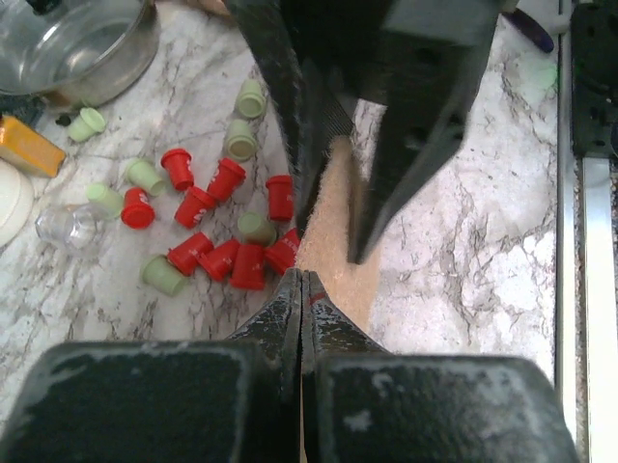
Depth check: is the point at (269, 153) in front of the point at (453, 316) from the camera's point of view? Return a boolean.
false

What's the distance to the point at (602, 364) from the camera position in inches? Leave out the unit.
11.7

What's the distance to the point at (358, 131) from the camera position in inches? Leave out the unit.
17.0

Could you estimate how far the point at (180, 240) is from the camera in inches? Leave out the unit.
16.9

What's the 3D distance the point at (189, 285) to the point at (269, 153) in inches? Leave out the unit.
7.0

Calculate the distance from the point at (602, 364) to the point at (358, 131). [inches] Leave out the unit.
12.3

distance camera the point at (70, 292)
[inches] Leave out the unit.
17.2

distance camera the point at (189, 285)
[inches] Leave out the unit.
15.9

